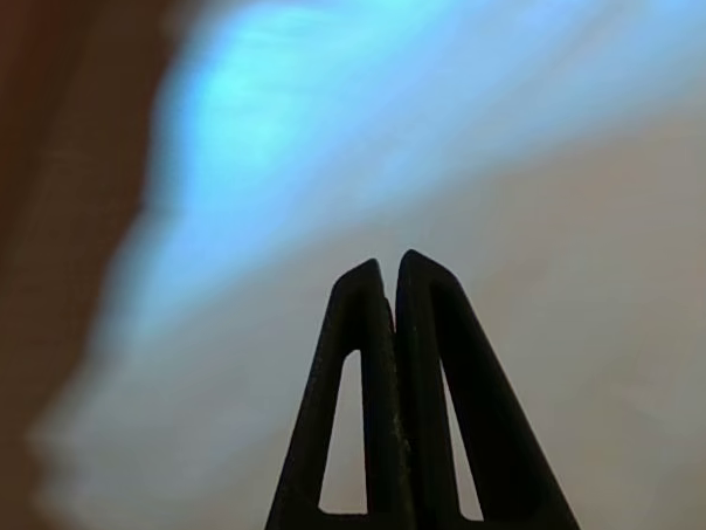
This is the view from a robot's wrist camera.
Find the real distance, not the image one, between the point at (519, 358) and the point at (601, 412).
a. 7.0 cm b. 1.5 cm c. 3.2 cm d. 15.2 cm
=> a
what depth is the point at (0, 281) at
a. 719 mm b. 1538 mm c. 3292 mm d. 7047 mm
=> b
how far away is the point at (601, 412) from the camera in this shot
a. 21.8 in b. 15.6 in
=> a
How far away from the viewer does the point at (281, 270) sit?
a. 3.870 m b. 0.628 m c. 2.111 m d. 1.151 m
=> b
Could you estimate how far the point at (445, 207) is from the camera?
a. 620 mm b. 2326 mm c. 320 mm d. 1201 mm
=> a
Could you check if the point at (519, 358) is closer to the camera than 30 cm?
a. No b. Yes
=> a
